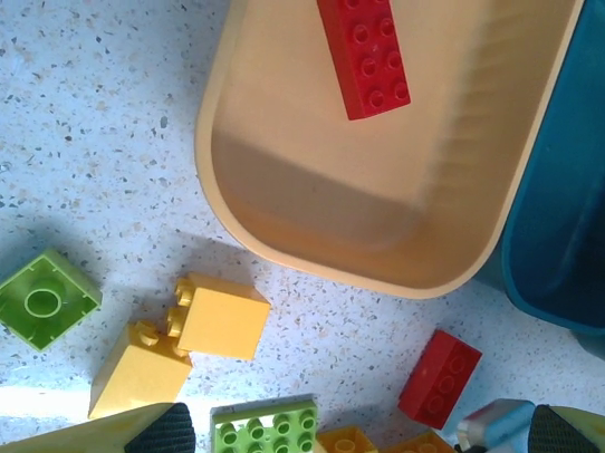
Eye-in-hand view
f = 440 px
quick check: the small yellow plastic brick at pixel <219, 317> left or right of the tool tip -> I'd say left.
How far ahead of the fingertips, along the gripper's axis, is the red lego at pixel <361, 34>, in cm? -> 18.2 centimetres forward.
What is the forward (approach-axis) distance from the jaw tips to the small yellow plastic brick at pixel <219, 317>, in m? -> Around 0.108 metres forward.
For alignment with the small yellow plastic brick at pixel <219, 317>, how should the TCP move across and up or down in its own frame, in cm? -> You'd move 6.9 centimetres left and 4.4 centimetres down.
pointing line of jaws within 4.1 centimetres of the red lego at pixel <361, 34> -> Nope
